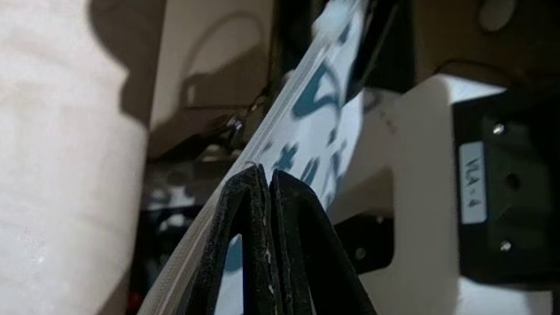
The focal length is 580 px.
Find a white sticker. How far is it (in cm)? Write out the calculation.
Position in the image: (473, 170)
Edge pixels: (470, 142), (474, 223)
Apparent size = √((474 - 470)² + (223 - 142)²) = 81 px
True size ≈ 4.0 cm
Depth = focal length × true size / apparent size = 580 × 4.0 / 81 = 28.6 cm
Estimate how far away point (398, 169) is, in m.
0.328
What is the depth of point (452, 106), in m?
0.291
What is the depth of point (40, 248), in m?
0.328
